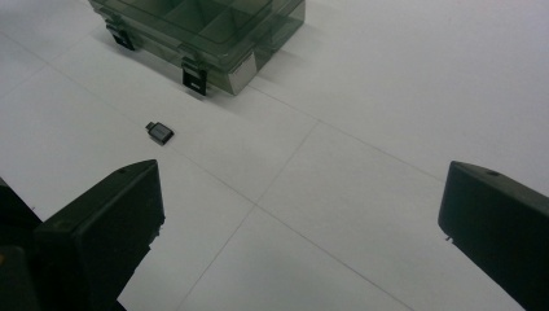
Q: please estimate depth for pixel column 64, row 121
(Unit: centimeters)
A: Around 27.8 cm.
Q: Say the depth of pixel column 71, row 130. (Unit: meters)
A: Estimated at 0.271 m.
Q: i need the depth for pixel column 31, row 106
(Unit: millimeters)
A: About 291 mm from the camera.
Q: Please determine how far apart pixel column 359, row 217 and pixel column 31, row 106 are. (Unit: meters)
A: About 0.340 m.
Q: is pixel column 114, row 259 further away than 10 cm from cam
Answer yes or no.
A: No
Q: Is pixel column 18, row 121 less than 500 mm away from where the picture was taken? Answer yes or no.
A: Yes
